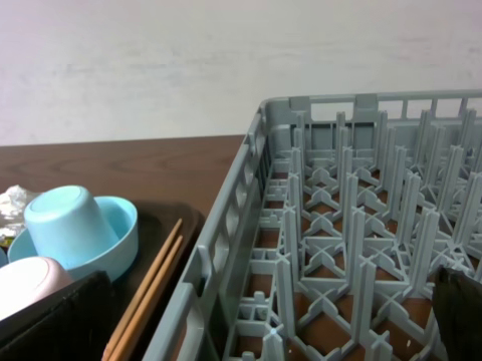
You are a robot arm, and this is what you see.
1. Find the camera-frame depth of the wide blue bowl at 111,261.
Its depth is about 310mm.
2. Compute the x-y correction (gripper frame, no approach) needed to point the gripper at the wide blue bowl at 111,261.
The gripper should go 149mm to the left and 129mm down.
